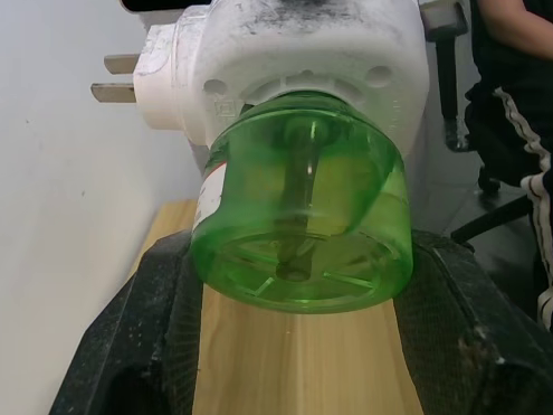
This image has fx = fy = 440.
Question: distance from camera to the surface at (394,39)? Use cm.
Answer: 9 cm

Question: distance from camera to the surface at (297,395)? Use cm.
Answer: 30 cm

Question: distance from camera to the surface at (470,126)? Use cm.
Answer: 97 cm

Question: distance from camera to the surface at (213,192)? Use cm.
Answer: 8 cm

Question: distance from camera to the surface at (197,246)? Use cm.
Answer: 8 cm

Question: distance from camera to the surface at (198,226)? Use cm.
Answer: 8 cm

